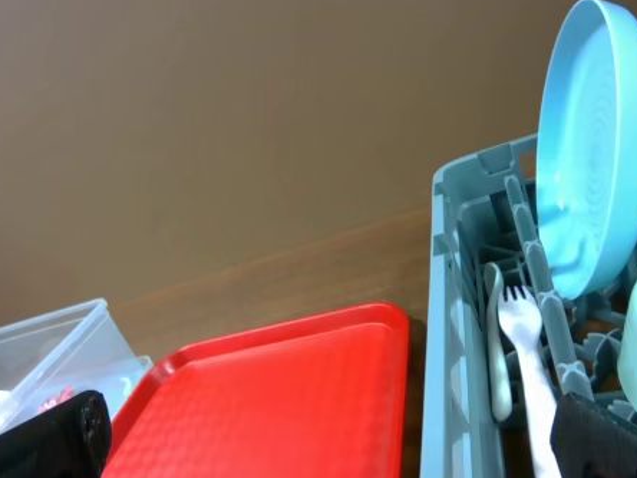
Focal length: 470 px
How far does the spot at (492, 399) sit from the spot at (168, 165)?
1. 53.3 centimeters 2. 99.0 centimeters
1
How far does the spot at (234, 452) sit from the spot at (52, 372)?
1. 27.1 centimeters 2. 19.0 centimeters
2
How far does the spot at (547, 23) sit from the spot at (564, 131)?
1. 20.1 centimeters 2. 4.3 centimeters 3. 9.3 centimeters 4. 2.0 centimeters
1
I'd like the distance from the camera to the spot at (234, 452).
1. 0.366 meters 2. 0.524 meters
1
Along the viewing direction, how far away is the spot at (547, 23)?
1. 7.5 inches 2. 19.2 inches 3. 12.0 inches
2
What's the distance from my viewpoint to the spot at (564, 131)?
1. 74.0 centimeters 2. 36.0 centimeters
2
